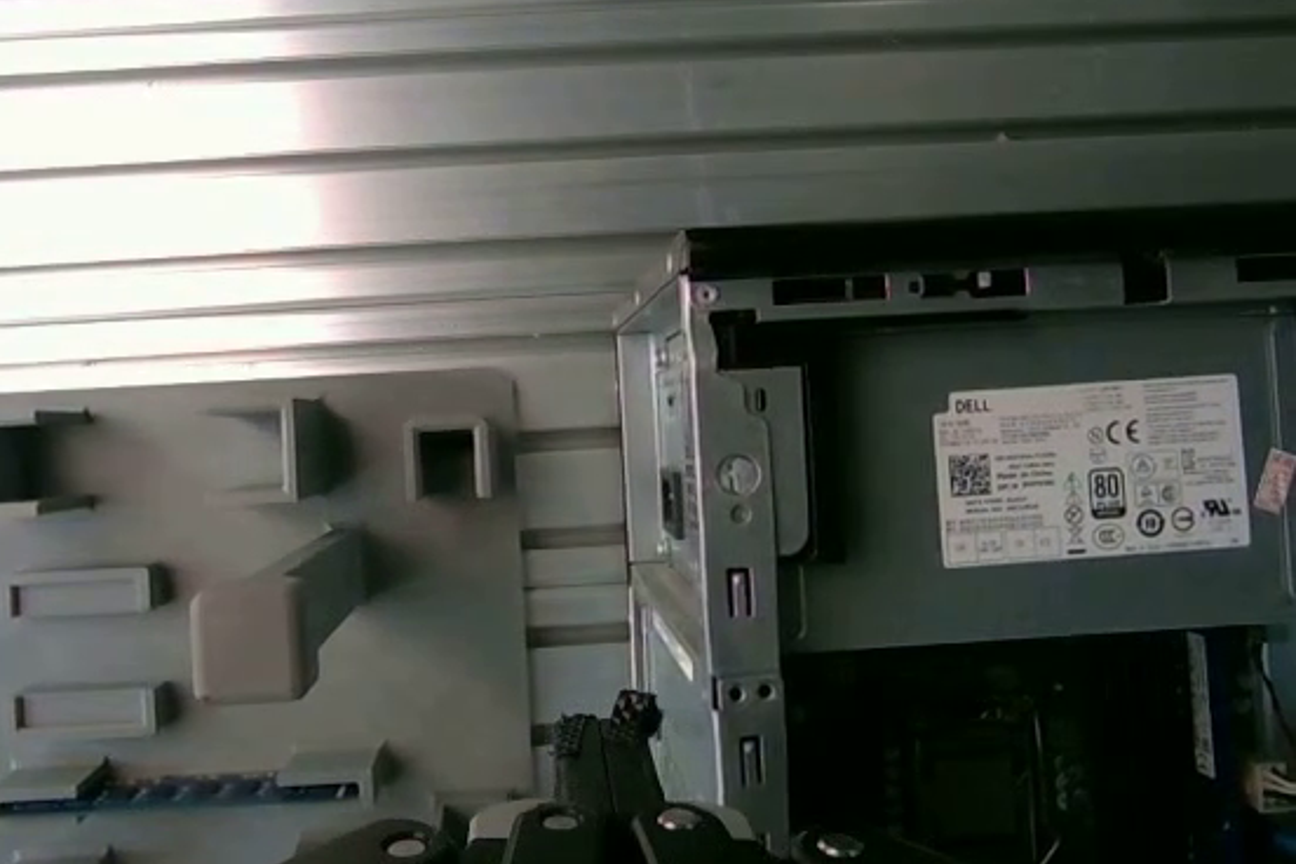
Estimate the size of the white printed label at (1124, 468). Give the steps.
Physical size ≈ 7.7 cm
Edge pixels: (936, 481), (1243, 460)
Apparent size = √((1243 - 936)² + (481 - 460)²) = 308 px
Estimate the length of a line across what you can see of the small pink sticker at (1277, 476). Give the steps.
Physical size ≈ 1.5 cm
Edge pixels: (1267, 509), (1286, 452)
Apparent size = √((1286 - 1267)² + (509 - 452)²) = 60 px
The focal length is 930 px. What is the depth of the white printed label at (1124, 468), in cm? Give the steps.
Distance = focal length · physical size / apparent size = 930 · 7.7 / 308 = 23.2 cm
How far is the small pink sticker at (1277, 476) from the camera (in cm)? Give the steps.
Distance = focal length · physical size / apparent size = 930 · 1.5 / 60 = 23.2 cm
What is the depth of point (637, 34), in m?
0.386
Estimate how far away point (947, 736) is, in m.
0.360
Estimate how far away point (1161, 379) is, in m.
0.227
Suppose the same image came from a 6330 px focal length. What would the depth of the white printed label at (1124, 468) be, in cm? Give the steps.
Distance = focal length · physical size / apparent size = 6330 · 7.7 / 308 = 158.2 cm
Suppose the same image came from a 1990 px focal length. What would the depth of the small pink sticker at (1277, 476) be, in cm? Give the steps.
Distance = focal length · physical size / apparent size = 1990 · 1.5 / 60 = 49.8 cm
